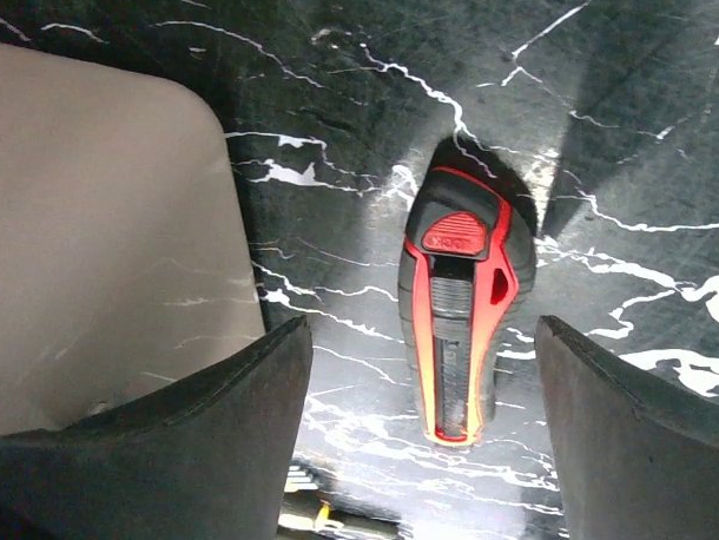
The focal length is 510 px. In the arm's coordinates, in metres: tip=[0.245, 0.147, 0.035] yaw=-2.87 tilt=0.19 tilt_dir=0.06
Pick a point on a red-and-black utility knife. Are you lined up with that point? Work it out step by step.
Red-and-black utility knife: at (468, 254)
Spot straight below the gripper: (429, 302)
Gap right in the picture ~ 0.010 m
Gap up in the picture ~ 0.022 m
Picture right, in the arm's axes = (cos(yaw), sin(yaw)) = (cos(-2.87), sin(-2.87)) = (-0.963, -0.268)
Picture up, in the arm's axes = (-sin(yaw), cos(yaw)) = (0.268, -0.963)
Move = gap right * picture right + gap up * picture up = 0.010 * (-0.963, -0.268) + 0.022 * (0.268, -0.963) = (-0.004, -0.024) m
Target = tip + move = (0.245, 0.147) + (-0.004, -0.024) = (0.241, 0.123) m
Distance to move = sqrt((-0.004)**2 + (-0.024)**2) = 0.024 m
Lined up (within 0.02 m)? 0.024 >= 0.02, so no
